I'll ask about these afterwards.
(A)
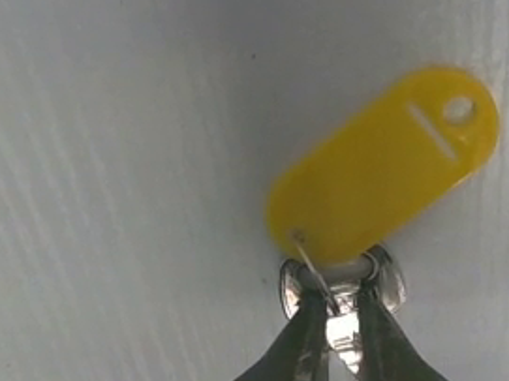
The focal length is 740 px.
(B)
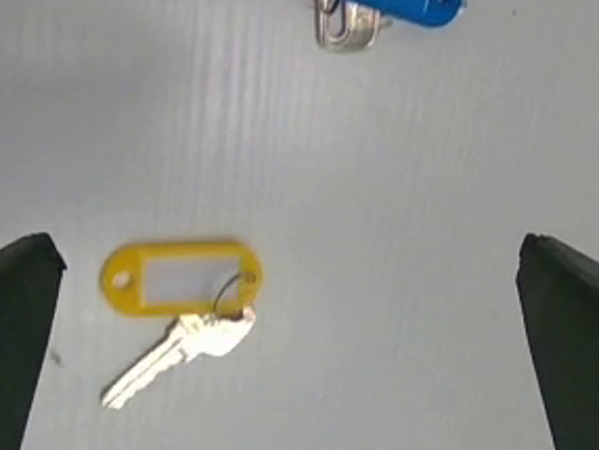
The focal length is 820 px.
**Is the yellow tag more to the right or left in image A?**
right

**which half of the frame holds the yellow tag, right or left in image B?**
left

